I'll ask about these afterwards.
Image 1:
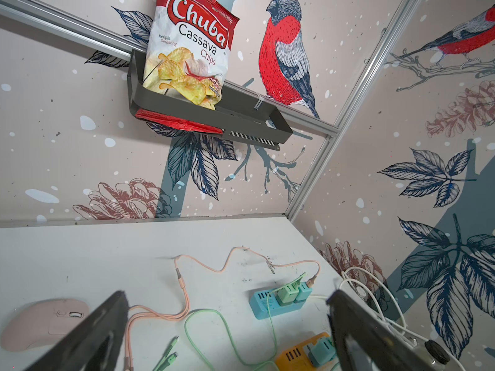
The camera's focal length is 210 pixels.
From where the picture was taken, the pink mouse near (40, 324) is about 29.2cm away.
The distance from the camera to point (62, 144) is 43.1cm.
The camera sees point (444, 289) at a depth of 66.0cm.
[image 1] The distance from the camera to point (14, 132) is 37.4cm.
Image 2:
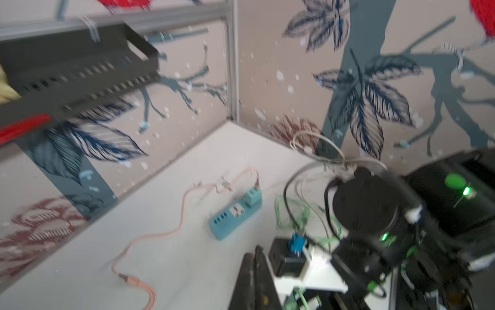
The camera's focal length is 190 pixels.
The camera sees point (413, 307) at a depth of 40.1cm.
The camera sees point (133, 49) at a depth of 45.7cm.
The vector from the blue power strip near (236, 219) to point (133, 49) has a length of 46.4cm.
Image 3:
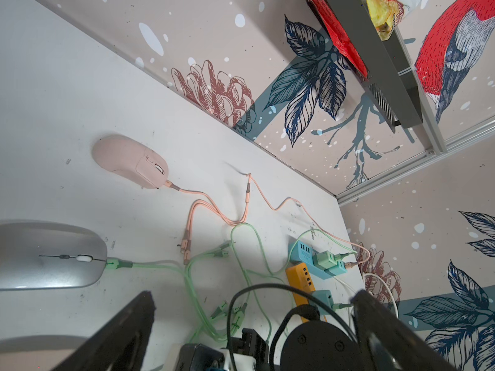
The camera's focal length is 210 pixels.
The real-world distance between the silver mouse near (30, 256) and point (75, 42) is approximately 35.9cm.
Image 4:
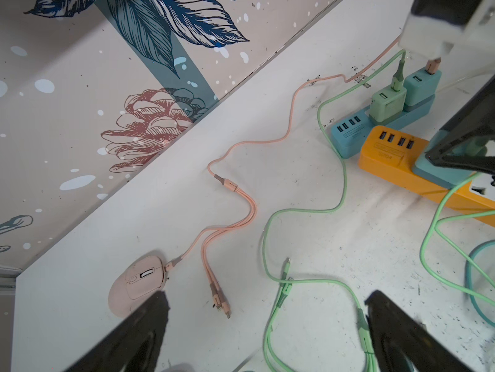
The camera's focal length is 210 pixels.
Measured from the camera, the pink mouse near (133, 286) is 34.9cm away.
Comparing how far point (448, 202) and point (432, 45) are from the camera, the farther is point (448, 202).
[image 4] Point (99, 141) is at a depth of 48.2cm.
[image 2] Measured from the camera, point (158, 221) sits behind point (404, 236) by 35.7cm.
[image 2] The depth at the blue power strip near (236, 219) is 52.0cm.
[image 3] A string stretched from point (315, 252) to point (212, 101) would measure 48.6cm.
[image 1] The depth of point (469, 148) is 62.9cm.
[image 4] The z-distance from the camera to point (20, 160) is 43.3cm.
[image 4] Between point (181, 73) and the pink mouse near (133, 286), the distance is 40.8cm.
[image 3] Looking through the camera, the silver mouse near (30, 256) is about 22.0cm away.
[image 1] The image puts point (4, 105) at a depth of 34.8cm.
